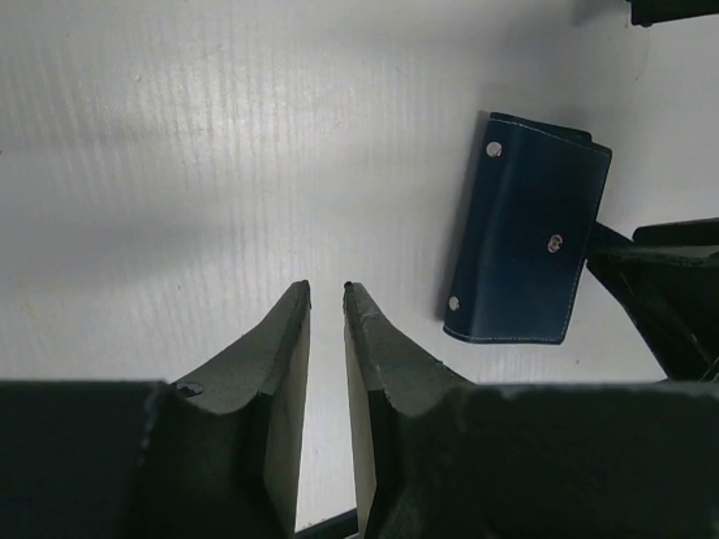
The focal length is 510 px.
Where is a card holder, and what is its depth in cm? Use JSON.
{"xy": [524, 233], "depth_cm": 23.7}
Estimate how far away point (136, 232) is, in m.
0.178
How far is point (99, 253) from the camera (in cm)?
17.5
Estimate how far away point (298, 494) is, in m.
0.240
